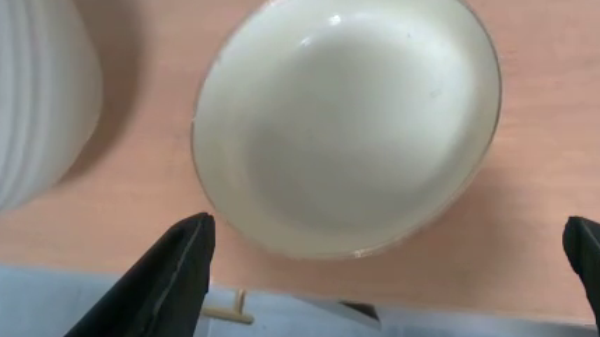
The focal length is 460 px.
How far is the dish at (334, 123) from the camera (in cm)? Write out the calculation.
True size ≈ 15.7 cm
Edge pixels: (192, 123), (497, 123)
Size in pixels = 497 - 192 = 305 px
Distance = focal length · true size / size in pixels = 460 · 15.7 / 305 = 23.7 cm
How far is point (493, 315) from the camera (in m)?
0.188
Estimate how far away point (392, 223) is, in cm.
21.2
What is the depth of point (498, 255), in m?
0.196
